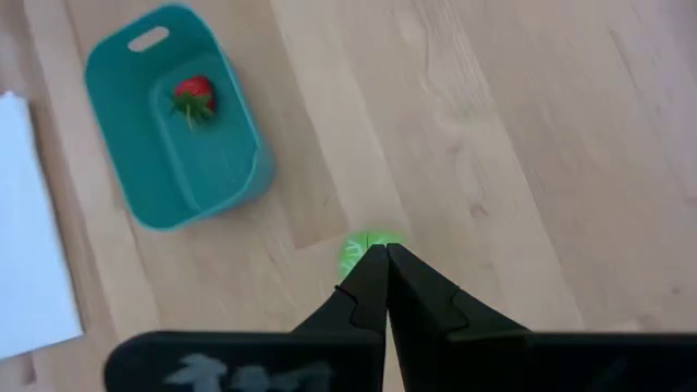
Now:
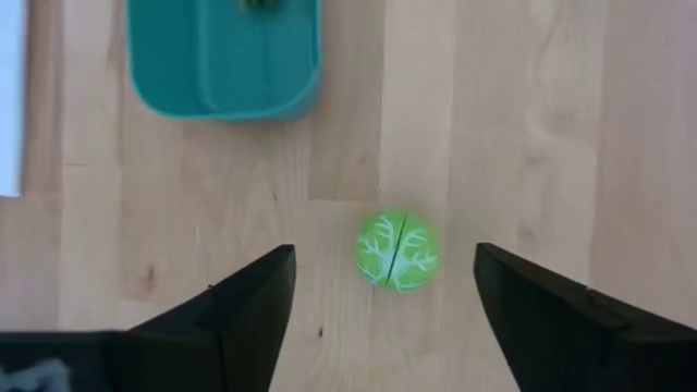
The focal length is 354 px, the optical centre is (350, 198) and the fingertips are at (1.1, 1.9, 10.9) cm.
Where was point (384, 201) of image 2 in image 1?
[354, 227]
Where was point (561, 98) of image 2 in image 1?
[456, 94]
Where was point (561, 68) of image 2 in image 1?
[446, 72]
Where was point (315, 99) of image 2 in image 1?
[270, 172]
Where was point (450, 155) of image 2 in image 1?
[391, 172]
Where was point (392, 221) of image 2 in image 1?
[358, 241]
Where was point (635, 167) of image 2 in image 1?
[536, 122]
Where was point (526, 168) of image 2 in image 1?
[452, 157]
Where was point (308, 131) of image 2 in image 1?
[276, 197]
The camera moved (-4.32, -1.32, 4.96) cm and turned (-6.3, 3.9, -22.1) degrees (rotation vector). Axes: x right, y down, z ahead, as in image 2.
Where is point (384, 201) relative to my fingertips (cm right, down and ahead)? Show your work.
Match in image 1: (354, 227)
Lens distortion: small
With the camera's turn undone = (354, 227) rotated by (6.3, -3.9, 22.1) degrees = (327, 184)
Shift in x = 327 - 384 = -57 px
Pixels from centre = 327 - 350 = -23 px
Depth = (focal length * move right - pixels from centre * move ahead) / shift = (354 * (-4.32) - (-23) * 4.96) / (-57) = (-1529.28 - (-114.08)) / (-57) = -1415.2 / (-57) = 24.8 cm
Right of the camera = (x - centre x) * depth / focal length = (384 - 350) * 24.8 / 354 = 2.4 cm
Down from the camera = (y - centre y) * depth / focal length = (201 - 198) * 24.8 / 354 = 0.2 cm
From the fingertips = (right, down, depth) - fingertips = (2.4, 0.2, 24.8) - (1.1, 1.9, 10.9) = (1.3, -1.7, 13.9) cm
Between the fingers? no
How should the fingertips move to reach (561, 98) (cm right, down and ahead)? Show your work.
Match in image 1: (456, 94)
Lens distortion: small
With the camera's turn undone = (456, 94) rotated by (6.3, -3.9, 22.1) degrees = (473, 98)
Shift in x = 473 - 561 = -88 px
Pixels from centre = 473 - 350 = 123 px
Depth = (focal length * move right - pixels from centre * move ahead) / shift = (354 * (-4.32) - 123 * 4.96) / (-88) = (-1529.28 - 610.08) / (-88) = -2139.36 / (-88) = 24.3 cm
Right of the camera: about 14.7 cm
Down from the camera: about -6.9 cm
From the fingertips = (right, down, depth) - fingertips = (14.7, -6.9, 24.3) - (1.1, 1.9, 10.9) = (13.6, -8.8, 13.4) cm
Between the fingers? no
